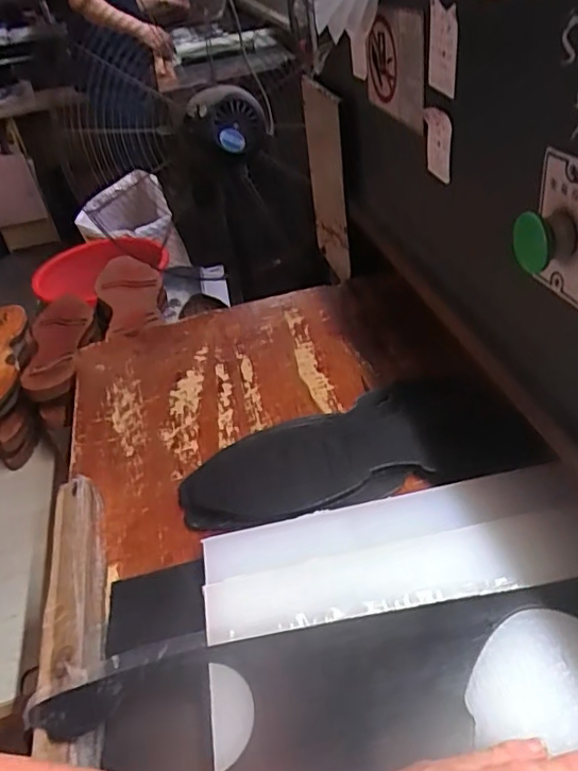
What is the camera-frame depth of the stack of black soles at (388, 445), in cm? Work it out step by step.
Opposite edges: (177, 498), (530, 423)
Real span parallel to the image plane ~ 34.1 cm
Span in pixels = sqrt((530 - 177)**2 + (498 - 423)**2) = 361 px
Focal length ~ 610 px
Distance = focal length * real span / span in pixels = 610 * 34.1 / 361 = 57.6 cm
